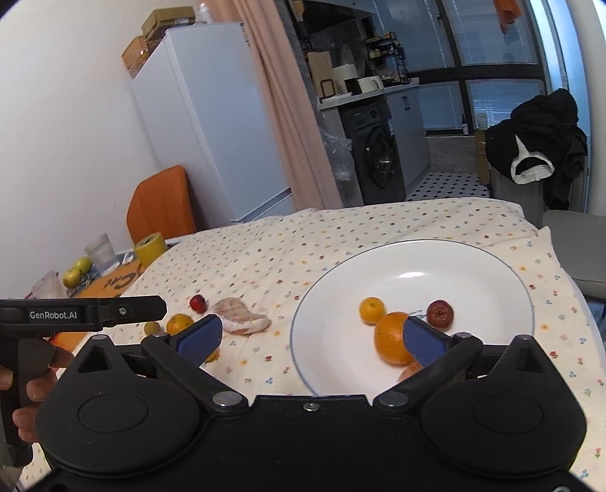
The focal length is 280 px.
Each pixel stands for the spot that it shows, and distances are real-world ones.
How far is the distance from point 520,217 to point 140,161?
5.039 ft

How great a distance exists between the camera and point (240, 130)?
41.29 inches

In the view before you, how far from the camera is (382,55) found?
2.130 m

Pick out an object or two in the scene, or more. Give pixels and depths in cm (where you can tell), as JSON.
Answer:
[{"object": "glass", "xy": [100, 249]}, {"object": "dark red fruit", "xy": [440, 313], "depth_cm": 21.4}, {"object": "white plate", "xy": [417, 265], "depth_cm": 28.2}]

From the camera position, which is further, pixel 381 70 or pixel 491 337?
pixel 381 70

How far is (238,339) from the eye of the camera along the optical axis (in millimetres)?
296

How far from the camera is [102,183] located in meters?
1.079

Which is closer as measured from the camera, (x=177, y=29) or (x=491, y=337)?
(x=491, y=337)

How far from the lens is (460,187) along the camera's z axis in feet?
6.865

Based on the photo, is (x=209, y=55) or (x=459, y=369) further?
(x=209, y=55)

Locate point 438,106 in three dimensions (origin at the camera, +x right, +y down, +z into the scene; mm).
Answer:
(1197, -1358, 2233)

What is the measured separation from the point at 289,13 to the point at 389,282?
1.671m

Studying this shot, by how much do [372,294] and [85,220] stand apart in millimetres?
1387

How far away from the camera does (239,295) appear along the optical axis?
0.369 meters

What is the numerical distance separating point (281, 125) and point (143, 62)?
0.765 metres

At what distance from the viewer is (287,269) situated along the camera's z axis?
0.384 m

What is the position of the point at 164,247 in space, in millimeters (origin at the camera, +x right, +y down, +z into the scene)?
(-345, -6, 600)

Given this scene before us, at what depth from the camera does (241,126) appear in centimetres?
104.6
